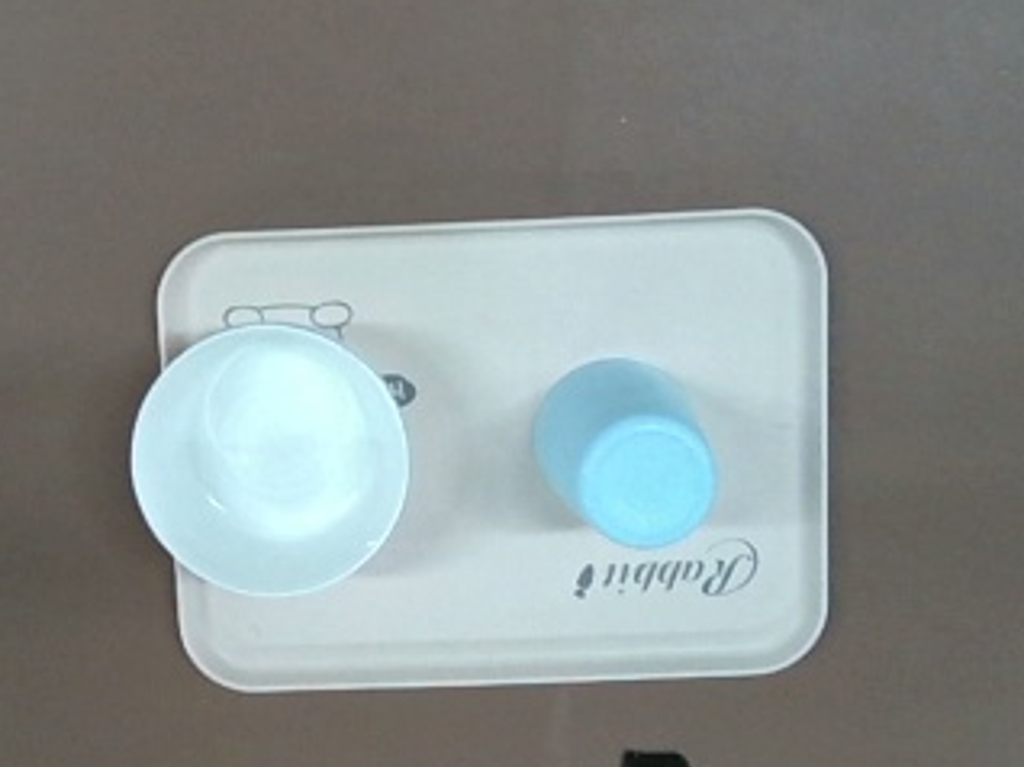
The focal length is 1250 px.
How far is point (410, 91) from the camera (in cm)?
57.0
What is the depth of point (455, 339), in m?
0.582
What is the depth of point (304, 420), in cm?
57.2
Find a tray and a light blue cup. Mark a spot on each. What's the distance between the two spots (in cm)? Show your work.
Tray: pixel (494, 591), depth ≈ 59.5 cm
Light blue cup: pixel (623, 446), depth ≈ 48.8 cm
Difference in the image plane ≈ 8.9 cm
Depth difference = 59.5 − 48.8 = 10.7 cm
Total distance = √(difference in the image plane² + depth difference²) = √(8.9² + 10.7²) = 13.9 cm
